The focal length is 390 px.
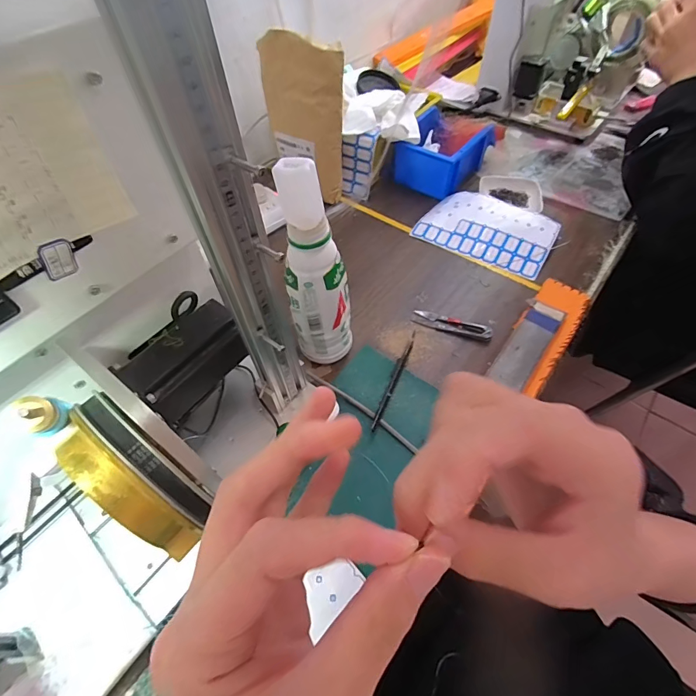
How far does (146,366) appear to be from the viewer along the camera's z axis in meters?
0.349

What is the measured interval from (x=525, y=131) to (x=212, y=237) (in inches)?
31.05

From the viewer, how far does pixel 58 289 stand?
0.267 metres

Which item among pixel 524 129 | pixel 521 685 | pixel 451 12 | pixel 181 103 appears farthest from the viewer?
pixel 451 12

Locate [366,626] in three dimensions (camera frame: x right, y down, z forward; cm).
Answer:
(0.6, 8.8, 12.3)

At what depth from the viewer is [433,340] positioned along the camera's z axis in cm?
51.0

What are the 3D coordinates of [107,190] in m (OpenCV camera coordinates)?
(-0.156, -0.102, 0.255)

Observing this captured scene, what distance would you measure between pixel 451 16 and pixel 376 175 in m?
0.503

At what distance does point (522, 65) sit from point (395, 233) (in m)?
0.430

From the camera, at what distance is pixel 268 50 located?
1.808 ft

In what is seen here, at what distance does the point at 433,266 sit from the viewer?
0.592 m

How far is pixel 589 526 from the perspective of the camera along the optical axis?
155 millimetres

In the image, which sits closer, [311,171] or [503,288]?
[311,171]

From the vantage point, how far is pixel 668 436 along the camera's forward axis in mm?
1154

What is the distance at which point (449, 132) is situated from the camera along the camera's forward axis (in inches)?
27.01

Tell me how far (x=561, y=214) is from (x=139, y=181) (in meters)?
0.620

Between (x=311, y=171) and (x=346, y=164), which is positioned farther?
(x=346, y=164)

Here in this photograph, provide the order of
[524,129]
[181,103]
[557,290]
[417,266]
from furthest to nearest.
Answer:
[524,129] > [417,266] > [557,290] > [181,103]

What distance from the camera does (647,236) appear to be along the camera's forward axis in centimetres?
62.6

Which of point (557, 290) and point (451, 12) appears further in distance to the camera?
point (451, 12)

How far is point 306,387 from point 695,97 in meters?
0.660

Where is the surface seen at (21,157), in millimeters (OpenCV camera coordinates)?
(-178, -103, 214)

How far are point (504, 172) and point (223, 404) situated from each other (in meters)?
0.652
